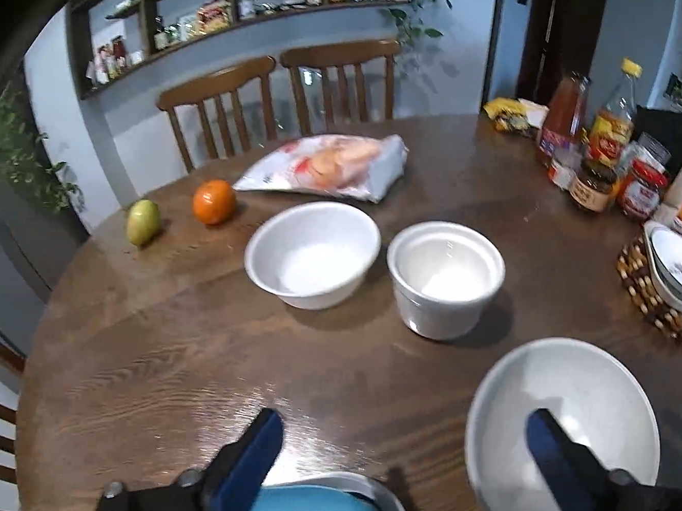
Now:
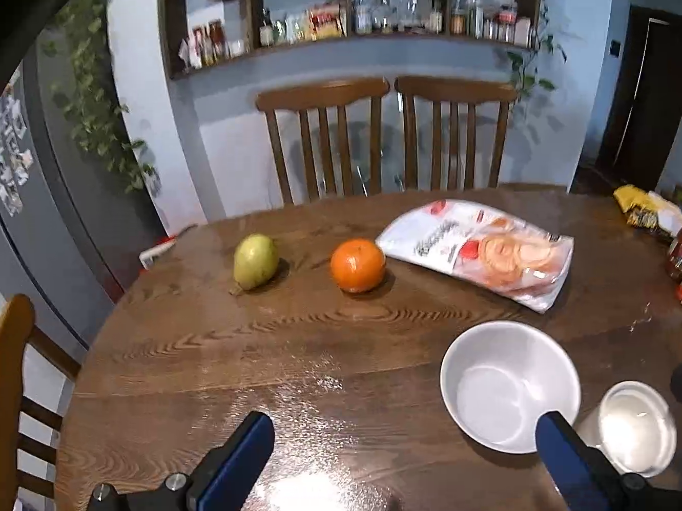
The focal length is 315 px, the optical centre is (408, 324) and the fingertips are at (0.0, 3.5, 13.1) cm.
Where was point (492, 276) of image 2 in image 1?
[320, 181]
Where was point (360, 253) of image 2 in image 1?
[211, 190]
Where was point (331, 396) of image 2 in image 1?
[188, 302]
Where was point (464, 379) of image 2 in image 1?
[284, 260]
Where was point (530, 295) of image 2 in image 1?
[353, 187]
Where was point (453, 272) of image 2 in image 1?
[292, 188]
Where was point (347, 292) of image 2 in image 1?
[208, 225]
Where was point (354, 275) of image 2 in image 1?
[209, 208]
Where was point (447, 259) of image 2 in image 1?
[287, 179]
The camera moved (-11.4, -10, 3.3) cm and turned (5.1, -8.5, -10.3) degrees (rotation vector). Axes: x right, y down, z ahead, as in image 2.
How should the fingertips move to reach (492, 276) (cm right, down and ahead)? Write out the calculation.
Match in image 1: (320, 181)
Lens distortion: too large to triangulate
Depth by eye ~ 32.5 cm
Right of the camera ~ 8.9 cm
Down from the camera ~ -5.1 cm
From the fingertips = (right, down, depth) - fingertips = (8.9, -5.1, 32.5) - (0.0, 3.5, 13.1) = (8.9, -8.6, 19.4) cm
Between the fingers? no
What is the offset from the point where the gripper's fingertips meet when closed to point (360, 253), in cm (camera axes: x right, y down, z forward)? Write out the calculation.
Match in image 1: (211, 190)
Lens distortion: too large to triangulate
Depth by eye ~ 32.1 cm
Right of the camera ~ -5.1 cm
Down from the camera ~ -7.4 cm
From the fingertips = (right, down, depth) - fingertips = (-5.1, -7.4, 32.1) - (0.0, 3.5, 13.1) = (-5.1, -10.9, 19.0) cm
Between the fingers? no
